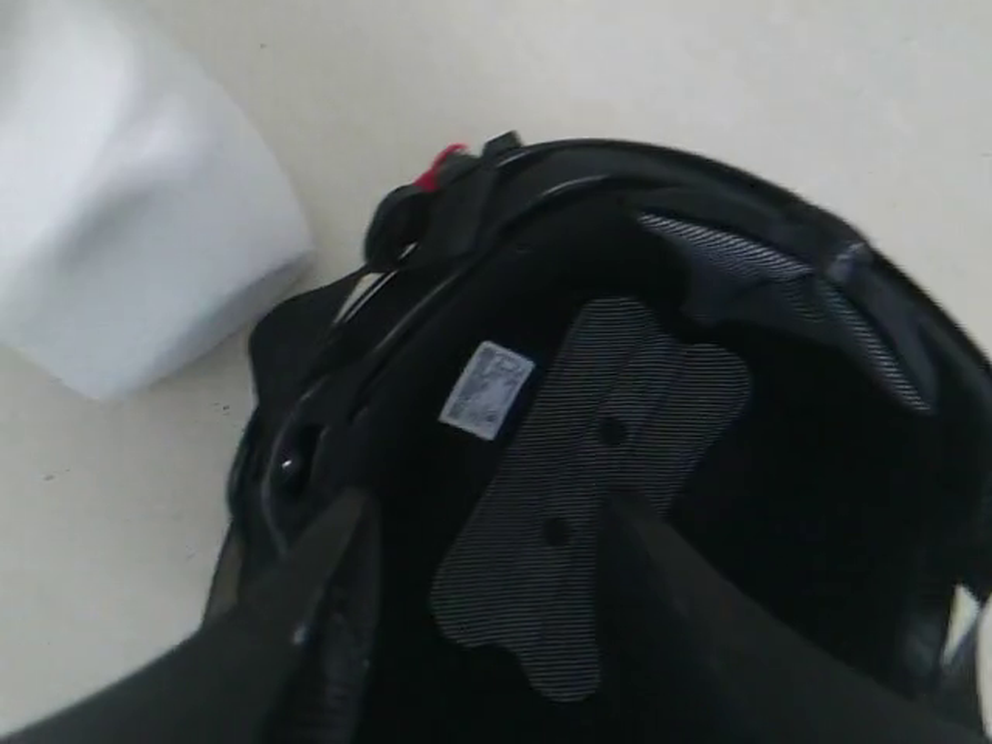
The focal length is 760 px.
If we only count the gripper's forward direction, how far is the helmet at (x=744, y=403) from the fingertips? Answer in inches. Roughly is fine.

Approx. 7 inches.

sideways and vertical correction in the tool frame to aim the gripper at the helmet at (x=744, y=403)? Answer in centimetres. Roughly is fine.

It's 10 centimetres to the right and 6 centimetres down.

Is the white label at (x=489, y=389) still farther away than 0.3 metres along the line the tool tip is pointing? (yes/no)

No.

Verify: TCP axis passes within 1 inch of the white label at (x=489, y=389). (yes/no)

No.

